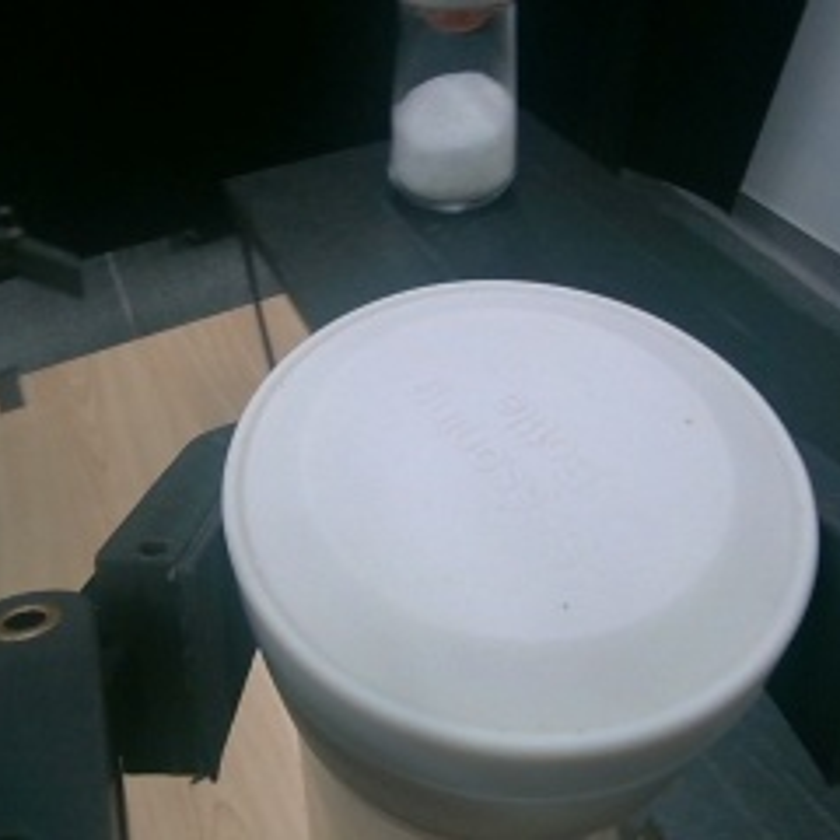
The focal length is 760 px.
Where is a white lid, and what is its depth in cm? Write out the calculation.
Location: (516, 509)
Opposite edges: (225, 516), (813, 516)
Span in the image = 813 - 225 = 588 px
True span ≈ 6.2 cm
Distance from the camera = focal length × true span / span in the image = 760 × 6.2 / 588 = 8.0 cm
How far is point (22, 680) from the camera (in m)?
0.063
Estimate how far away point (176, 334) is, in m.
0.797
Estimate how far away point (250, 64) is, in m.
1.078
